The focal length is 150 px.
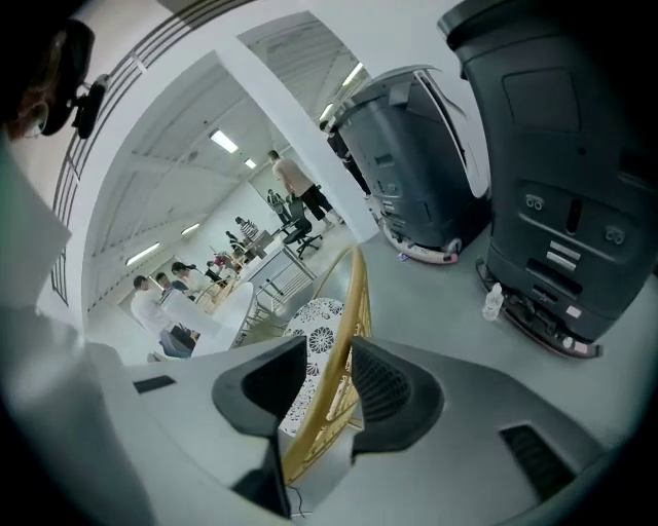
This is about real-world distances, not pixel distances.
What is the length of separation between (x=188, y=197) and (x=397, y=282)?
4.977 metres

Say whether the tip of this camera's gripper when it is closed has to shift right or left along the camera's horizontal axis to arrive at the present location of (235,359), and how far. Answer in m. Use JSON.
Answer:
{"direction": "left", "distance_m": 0.035}

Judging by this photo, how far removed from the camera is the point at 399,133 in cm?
51.8

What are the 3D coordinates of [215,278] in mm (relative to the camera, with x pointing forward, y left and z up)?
(4446, 3686, -641)

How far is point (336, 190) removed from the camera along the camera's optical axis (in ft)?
4.136

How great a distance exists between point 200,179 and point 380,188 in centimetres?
429.7

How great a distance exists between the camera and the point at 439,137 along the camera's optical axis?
51.1cm

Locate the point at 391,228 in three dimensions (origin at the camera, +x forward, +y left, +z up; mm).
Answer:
(1129, -487, 237)

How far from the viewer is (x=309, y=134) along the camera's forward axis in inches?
39.99

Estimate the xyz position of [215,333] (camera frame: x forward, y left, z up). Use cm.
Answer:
(48.7, 43.0, -28.4)

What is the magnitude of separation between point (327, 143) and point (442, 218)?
1.011 m

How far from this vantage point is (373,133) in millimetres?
580

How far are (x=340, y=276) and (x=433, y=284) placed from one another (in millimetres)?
828

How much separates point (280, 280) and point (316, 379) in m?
1.828

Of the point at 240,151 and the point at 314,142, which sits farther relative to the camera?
the point at 240,151

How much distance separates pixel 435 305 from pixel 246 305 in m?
0.884

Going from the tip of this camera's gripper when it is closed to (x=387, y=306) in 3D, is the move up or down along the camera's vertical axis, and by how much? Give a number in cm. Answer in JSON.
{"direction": "down", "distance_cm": 24.1}

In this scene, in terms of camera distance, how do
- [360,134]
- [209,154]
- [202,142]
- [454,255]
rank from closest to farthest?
[360,134] < [454,255] < [202,142] < [209,154]

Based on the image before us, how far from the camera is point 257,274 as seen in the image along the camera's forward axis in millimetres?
1525

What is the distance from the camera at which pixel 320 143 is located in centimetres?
106.4

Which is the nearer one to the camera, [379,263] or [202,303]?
[379,263]

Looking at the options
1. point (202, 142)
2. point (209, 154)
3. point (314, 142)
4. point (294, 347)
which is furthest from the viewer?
point (209, 154)

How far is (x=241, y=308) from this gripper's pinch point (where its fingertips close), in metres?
0.500

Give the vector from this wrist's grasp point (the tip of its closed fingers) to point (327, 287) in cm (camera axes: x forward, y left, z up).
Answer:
(138.9, -0.6, -21.7)

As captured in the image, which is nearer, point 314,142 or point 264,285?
point 314,142

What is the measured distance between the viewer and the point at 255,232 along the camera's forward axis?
410.0cm

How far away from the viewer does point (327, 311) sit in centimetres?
49.2
